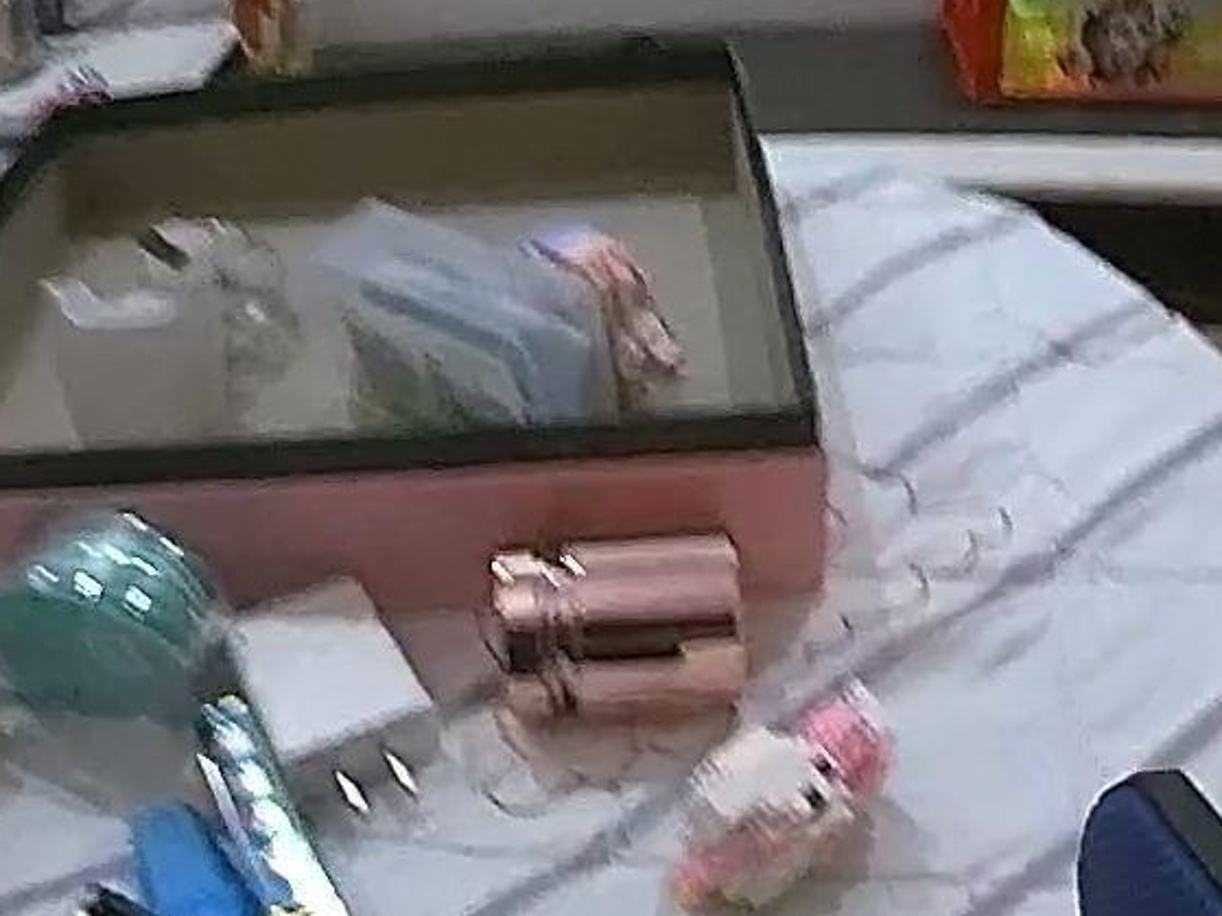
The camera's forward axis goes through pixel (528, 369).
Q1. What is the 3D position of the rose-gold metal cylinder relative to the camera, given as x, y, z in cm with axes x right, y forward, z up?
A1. [2.1, 29.8, -5.0]

